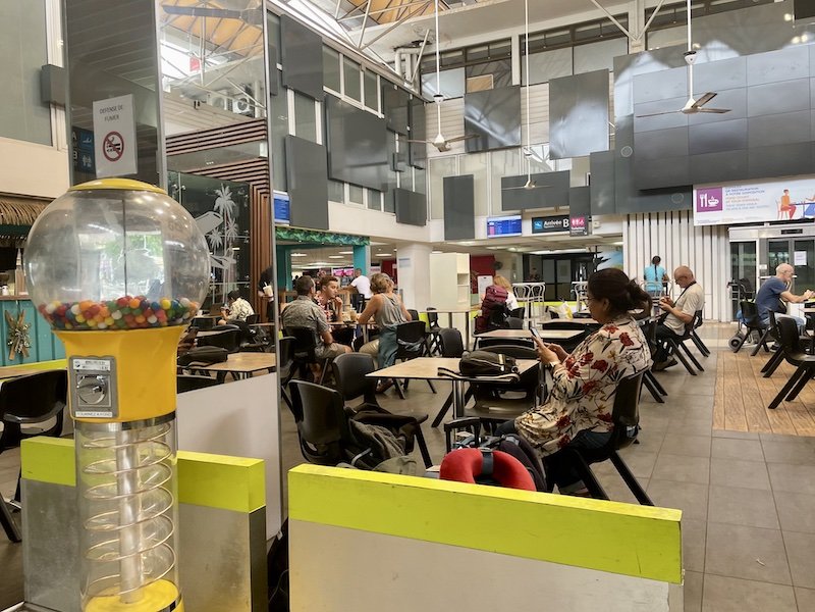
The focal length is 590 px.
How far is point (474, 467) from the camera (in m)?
1.668
